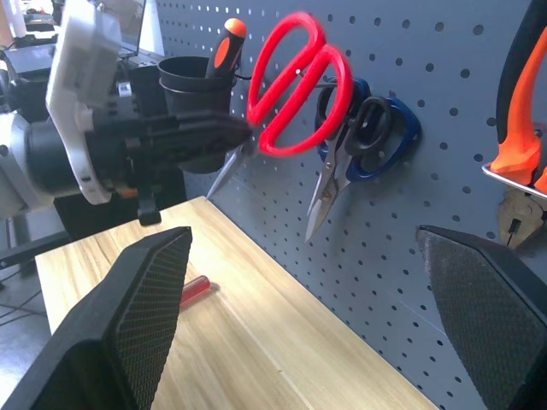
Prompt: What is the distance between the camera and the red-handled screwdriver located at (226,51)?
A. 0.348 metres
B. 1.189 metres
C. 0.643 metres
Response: A

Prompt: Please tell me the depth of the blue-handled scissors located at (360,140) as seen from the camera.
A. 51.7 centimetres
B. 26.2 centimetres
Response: B

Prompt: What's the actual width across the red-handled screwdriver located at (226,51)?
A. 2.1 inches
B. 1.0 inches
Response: B

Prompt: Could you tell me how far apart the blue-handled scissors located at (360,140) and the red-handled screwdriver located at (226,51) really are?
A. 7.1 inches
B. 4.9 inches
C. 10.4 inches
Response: A

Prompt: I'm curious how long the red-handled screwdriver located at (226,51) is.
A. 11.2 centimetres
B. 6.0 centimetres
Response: B

